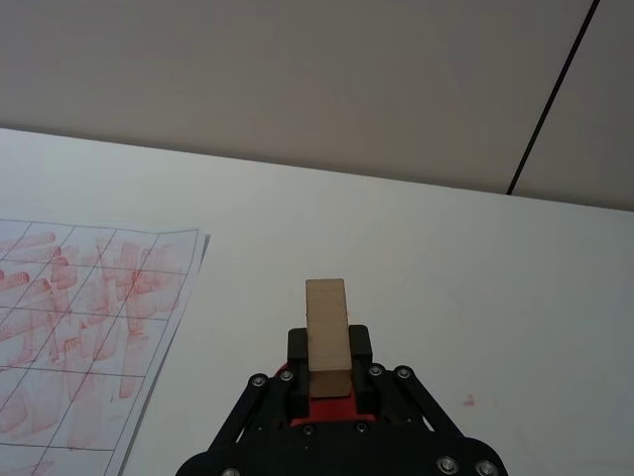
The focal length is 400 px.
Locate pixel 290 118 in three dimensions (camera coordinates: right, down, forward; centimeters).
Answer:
(-2.3, -10.5, 34.8)

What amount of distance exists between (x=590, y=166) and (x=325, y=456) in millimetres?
356

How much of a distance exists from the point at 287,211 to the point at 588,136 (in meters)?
0.26

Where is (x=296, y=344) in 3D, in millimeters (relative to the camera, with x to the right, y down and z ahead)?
(-8, 43, 161)

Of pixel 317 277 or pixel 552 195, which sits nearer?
pixel 317 277

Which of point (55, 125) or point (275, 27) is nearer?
point (275, 27)

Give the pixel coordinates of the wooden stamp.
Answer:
[328,333]

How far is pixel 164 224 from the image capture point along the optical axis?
0.30 metres

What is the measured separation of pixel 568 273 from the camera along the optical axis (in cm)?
29.1

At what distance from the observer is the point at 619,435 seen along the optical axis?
213mm

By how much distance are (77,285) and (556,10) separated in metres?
0.37

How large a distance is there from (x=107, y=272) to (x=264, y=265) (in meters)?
0.10

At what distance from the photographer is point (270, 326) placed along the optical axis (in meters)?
0.25

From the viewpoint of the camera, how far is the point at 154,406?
0.21 meters

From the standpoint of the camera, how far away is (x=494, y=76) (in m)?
0.30

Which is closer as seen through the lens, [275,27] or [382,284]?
[382,284]

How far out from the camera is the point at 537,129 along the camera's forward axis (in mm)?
326

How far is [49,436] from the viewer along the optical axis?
193mm
